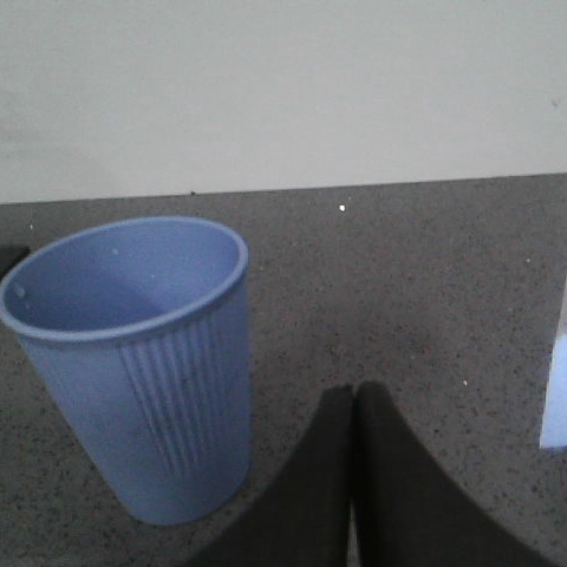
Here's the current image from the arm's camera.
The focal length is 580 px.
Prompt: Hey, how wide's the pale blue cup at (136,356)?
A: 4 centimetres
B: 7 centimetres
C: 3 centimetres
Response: B

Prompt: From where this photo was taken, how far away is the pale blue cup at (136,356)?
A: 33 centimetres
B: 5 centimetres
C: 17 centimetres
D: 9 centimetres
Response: C

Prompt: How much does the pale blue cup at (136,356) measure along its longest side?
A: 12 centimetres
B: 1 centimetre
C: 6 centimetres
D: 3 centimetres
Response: A

